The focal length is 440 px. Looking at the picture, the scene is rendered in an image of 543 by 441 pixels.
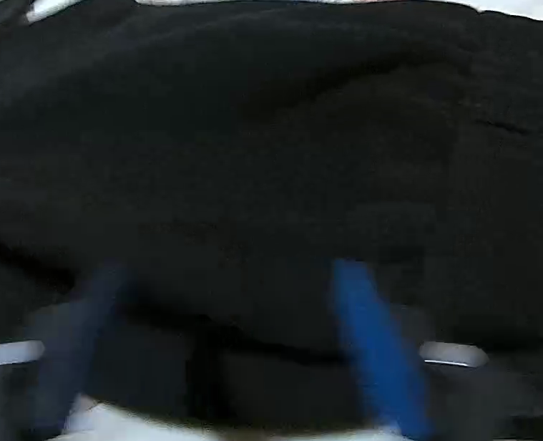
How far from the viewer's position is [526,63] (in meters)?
0.18

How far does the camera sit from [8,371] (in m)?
0.07

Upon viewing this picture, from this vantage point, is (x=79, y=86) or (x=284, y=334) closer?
(x=284, y=334)

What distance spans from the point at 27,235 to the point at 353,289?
0.15 metres

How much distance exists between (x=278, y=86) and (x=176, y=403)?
14.4 centimetres

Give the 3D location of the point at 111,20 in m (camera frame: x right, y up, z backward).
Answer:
(-0.136, 0.168, -0.330)

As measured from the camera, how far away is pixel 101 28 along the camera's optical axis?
0.33 m

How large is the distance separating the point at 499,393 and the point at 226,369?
0.329 feet

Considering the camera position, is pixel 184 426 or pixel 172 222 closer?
pixel 184 426

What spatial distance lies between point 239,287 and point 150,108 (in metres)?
0.11

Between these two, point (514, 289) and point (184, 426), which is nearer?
point (514, 289)

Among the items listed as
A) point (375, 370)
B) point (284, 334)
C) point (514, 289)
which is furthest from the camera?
point (284, 334)

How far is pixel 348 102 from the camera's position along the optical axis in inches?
7.66

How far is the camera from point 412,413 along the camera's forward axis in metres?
0.07

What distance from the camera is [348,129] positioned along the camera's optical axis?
0.624ft

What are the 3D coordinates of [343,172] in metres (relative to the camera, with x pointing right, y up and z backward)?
(0.030, 0.019, -0.183)

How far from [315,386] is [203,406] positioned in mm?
40

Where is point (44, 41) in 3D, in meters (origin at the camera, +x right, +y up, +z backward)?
(-0.207, 0.159, -0.340)

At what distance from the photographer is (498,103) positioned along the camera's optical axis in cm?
17.2

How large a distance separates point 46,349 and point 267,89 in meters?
0.16

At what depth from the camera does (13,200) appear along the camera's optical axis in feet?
0.63

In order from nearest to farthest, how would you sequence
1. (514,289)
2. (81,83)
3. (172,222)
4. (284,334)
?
(514,289), (284,334), (172,222), (81,83)

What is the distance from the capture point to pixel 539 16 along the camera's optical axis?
26.2cm
